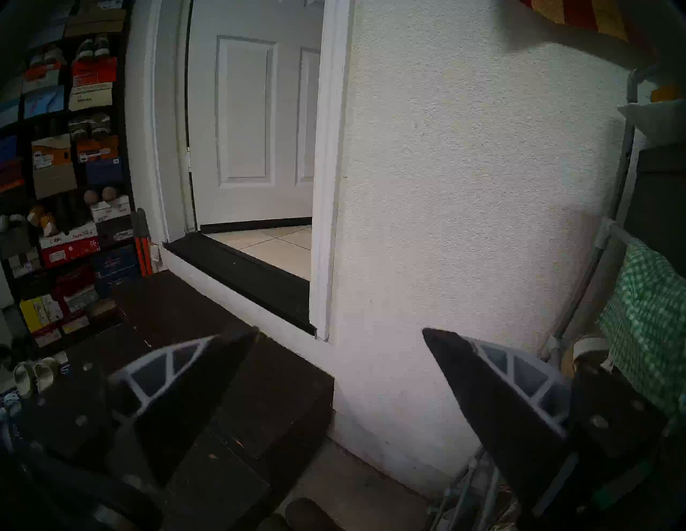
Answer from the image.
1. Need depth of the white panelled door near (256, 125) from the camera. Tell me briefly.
Looking through the camera, the white panelled door near (256, 125) is about 106.0 cm away.
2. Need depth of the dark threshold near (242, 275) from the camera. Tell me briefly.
Looking through the camera, the dark threshold near (242, 275) is about 85.5 cm away.
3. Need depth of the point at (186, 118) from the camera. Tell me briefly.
Looking through the camera, the point at (186, 118) is about 92.6 cm away.
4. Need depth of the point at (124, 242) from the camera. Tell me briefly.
Looking through the camera, the point at (124, 242) is about 118.8 cm away.
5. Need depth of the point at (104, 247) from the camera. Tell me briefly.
Looking through the camera, the point at (104, 247) is about 110.4 cm away.
